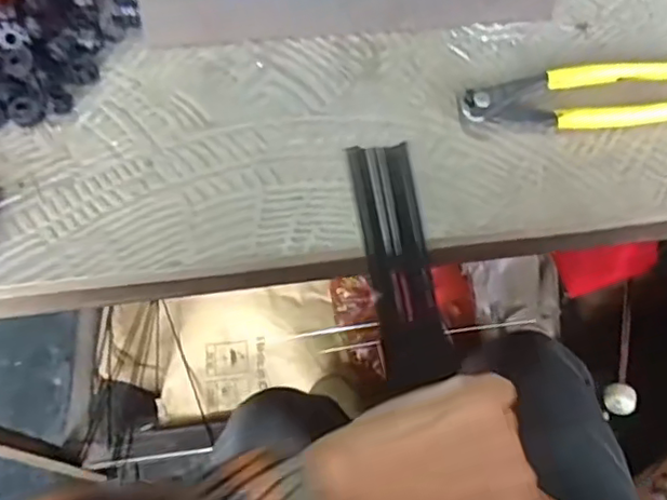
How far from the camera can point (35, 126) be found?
439 mm

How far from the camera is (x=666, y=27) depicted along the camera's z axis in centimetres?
44.5

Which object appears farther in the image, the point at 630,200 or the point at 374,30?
the point at 374,30

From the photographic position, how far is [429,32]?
454 mm

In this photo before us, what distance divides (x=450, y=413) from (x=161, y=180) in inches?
9.25

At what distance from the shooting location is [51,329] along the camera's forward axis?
4.222 ft

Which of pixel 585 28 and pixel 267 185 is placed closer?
pixel 267 185

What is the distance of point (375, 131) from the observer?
417 millimetres

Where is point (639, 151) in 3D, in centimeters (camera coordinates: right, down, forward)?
(19.9, -6.4, 39.6)

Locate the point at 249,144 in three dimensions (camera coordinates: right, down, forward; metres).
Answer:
(-0.052, -0.068, 0.421)

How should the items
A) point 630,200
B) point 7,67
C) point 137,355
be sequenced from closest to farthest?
1. point 630,200
2. point 7,67
3. point 137,355

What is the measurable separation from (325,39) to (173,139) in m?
0.128

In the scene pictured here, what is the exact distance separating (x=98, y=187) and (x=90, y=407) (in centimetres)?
77.5

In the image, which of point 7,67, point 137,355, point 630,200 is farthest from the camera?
point 137,355

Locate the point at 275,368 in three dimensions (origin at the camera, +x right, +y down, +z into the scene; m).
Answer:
(-0.090, 0.194, 1.080)

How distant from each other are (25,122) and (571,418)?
0.450 meters

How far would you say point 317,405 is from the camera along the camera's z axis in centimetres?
53.1

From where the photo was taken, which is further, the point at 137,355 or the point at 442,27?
the point at 137,355

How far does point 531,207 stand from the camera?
1.256ft

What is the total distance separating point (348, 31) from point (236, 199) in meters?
0.155

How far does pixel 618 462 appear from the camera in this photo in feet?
1.643

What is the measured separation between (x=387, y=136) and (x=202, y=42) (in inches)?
5.99

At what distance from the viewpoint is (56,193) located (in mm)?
415
